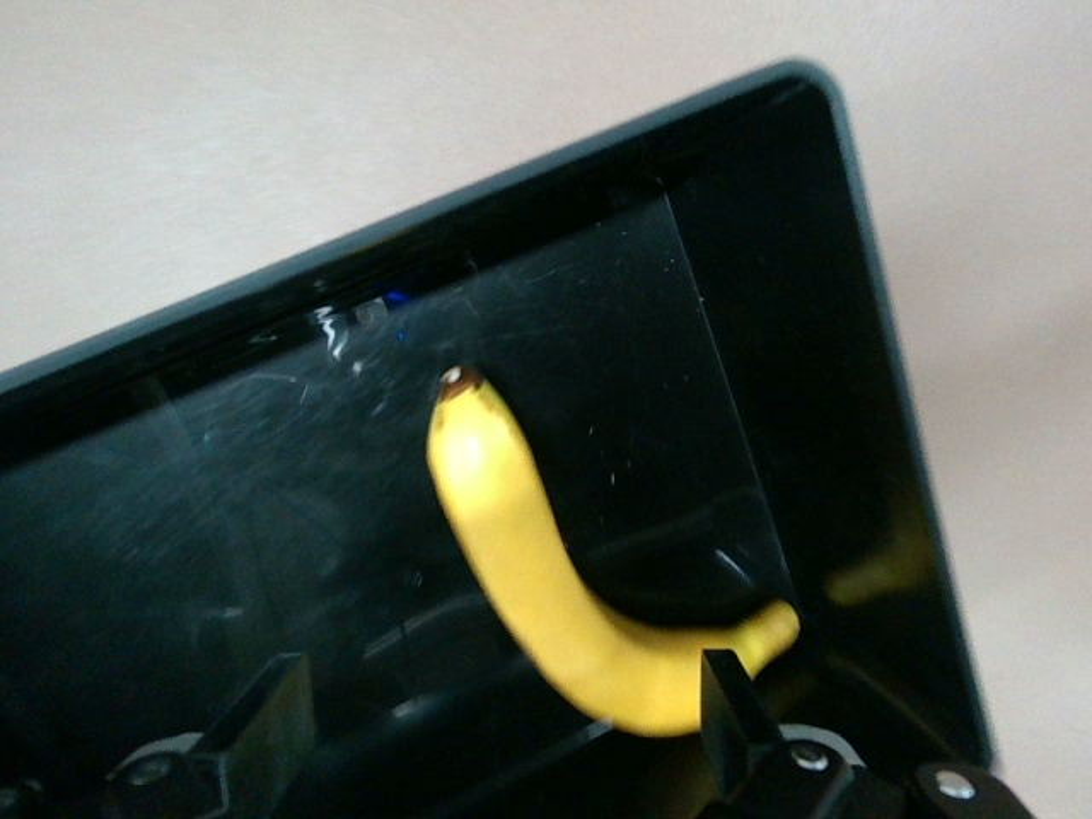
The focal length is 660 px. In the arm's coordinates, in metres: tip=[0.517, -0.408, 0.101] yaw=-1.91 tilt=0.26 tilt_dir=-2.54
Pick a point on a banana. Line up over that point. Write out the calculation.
Banana: pixel (632, 673)
Where the gripper would land: (479, 547)
Offset right in the image ≈ 0.056 m
Offset up in the image ≈ -0.059 m
Image right, in the arm's axes = (cos(yaw), sin(yaw)) = (cos(-1.91), sin(-1.91)) = (-0.333, -0.943)
Image up, in the arm's axes = (-sin(yaw), cos(yaw)) = (0.943, -0.333)
Move = offset right * image right + offset up * image up = 0.056 * (-0.333, -0.943) + (-0.059) * (0.943, -0.333) = (-0.074, -0.033) m
Goal = tip + move = (0.517, -0.408) + (-0.074, -0.033) = (0.443, -0.441) m
Length of the move = sqrt((-0.074)^2 + (-0.033)^2) = 0.081 m
Lined up before moving (within 0.02 m)? 0.081 >= 0.02, so no
